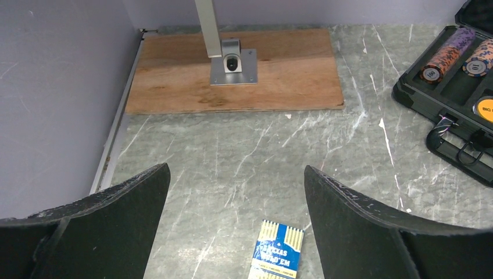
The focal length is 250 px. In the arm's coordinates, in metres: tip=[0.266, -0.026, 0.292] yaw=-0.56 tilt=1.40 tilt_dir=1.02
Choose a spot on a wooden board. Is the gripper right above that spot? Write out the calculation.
Wooden board: pixel (298, 85)
Spot straight below the gripper: (247, 240)
Offset right in the image: about 0.103 m
Offset up in the image: about 0.297 m
Image right, in the arm's axes = (cos(yaw), sin(yaw)) = (cos(-0.56), sin(-0.56)) = (0.847, -0.531)
Image up, in the arm's axes = (-sin(yaw), cos(yaw)) = (0.531, 0.847)
Move = offset right * image right + offset up * image up = 0.103 * (0.847, -0.531) + 0.297 * (0.531, 0.847) = (0.245, 0.197) m
New position = tip + move = (0.266, -0.026) + (0.245, 0.197) = (0.511, 0.171) m
Length of the move = sqrt(0.245^2 + 0.197^2) = 0.314 m
Lined up (within 0.02 m)? 0.314 >= 0.02, so no
